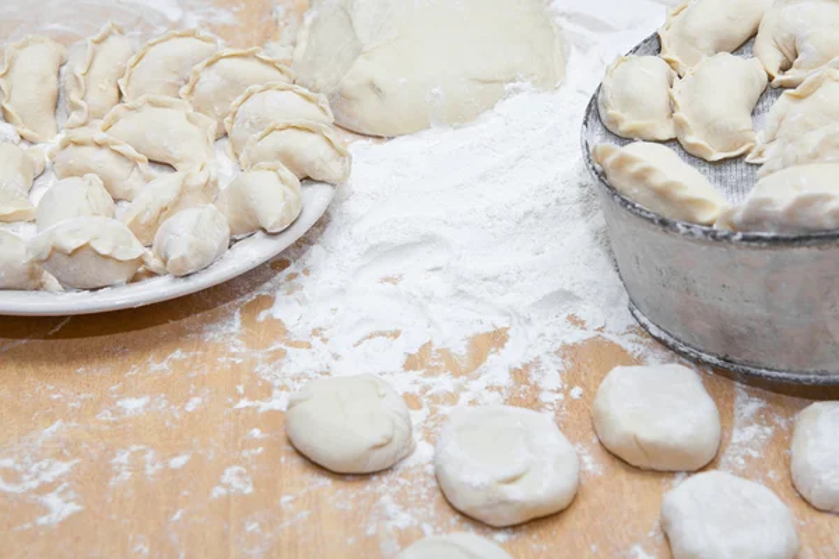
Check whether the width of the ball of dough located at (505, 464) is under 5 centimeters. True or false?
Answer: false
